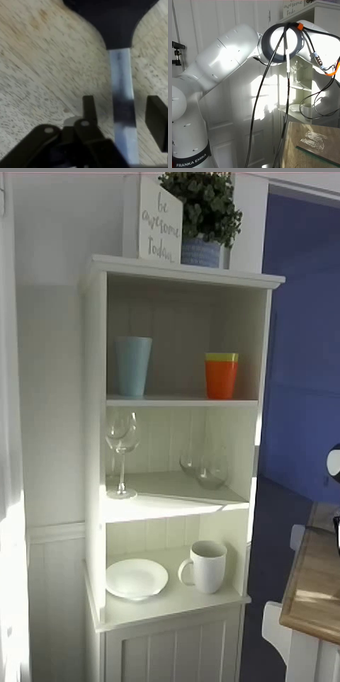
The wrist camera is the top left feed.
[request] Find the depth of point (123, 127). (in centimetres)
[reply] 15.7 centimetres
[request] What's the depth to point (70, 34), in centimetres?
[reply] 15.9 centimetres
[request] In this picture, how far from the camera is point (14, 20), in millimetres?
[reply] 155 millimetres
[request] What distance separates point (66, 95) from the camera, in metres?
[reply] 0.175 metres
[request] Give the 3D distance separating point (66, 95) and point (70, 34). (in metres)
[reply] 0.044 metres
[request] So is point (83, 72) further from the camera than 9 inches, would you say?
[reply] no
